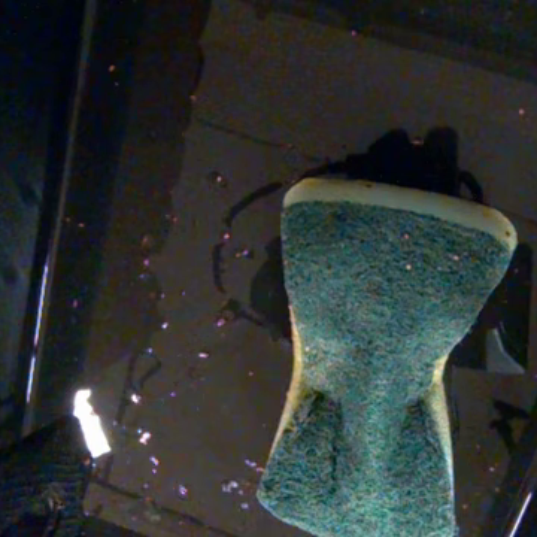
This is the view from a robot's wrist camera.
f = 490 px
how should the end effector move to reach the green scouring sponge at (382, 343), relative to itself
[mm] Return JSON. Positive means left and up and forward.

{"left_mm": -14, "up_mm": 3, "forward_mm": 28}

